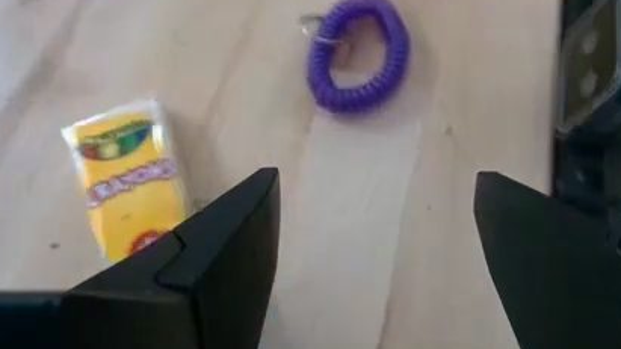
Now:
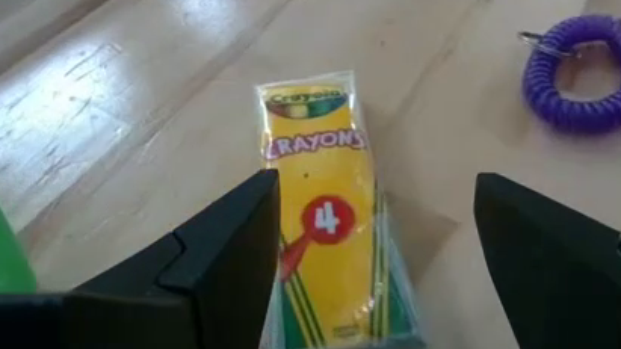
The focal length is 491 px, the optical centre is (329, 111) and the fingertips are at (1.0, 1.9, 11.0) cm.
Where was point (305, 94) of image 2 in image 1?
[113, 130]
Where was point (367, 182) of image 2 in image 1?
[179, 210]
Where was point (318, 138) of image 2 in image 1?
[131, 176]
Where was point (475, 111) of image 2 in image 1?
[270, 105]
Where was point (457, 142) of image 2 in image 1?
[257, 140]
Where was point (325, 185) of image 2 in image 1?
[144, 222]
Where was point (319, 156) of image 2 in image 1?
[135, 194]
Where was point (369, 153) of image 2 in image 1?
[180, 177]
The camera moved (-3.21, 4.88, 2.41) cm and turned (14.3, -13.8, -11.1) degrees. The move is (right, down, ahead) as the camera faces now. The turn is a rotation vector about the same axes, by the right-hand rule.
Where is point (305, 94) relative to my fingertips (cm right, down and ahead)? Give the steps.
Same point in image 1: (113, 130)
Lens distortion: small
Corrected for the turn = (113, 130) rotated by (-14.3, 13.8, 11.1) degrees = (227, 220)
Parallax in y = 220 - 94 = 126 px
Pixels from centre = 220 - 111 = 109 px
Depth = (focal length * move down - pixels from centre * move ahead) / parallax = (491 * 4.88 - 109 * 2.41) / 126 = (2396.08 - 262.69) / 126 = 2133.39 / 126 = 16.9 cm
Right of the camera = (x - centre x) * depth / focal length = (305 - 329) * 16.9 / 491 = -0.8 cm
Down from the camera = (y - centre y) * depth / focal length = (94 - 111) * 16.9 / 491 = -0.6 cm
From the fingertips = (right, down, depth) - fingertips = (-0.8, -0.6, 16.9) - (1.0, 1.9, 11.0) = (-1.8, -2.5, 5.9) cm
If I closed now, would that point be between the fingertips? no
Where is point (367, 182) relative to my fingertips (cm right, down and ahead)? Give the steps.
Same point in image 1: (179, 210)
Lens distortion: small
Corrected for the turn = (179, 210) rotated by (-14.3, 13.8, 11.1) degrees = (266, 317)
Parallax in y = 317 - 182 = 135 px
Pixels from centre = 317 - 111 = 206 px
Depth = (focal length * move down - pixels from centre * move ahead) / parallax = (491 * 4.88 - 206 * 2.41) / 135 = (2396.08 - 496.46) / 135 = 1899.62 / 135 = 14.1 cm
Right of the camera = (x - centre x) * depth / focal length = (367 - 329) * 14.1 / 491 = 1.1 cm
Down from the camera = (y - centre y) * depth / focal length = (182 - 111) * 14.1 / 491 = 2.0 cm
From the fingertips = (right, down, depth) - fingertips = (1.1, 2.0, 14.1) - (1.0, 1.9, 11.0) = (0.1, 0.1, 3.1) cm
If I closed now, would that point be between the fingertips? no
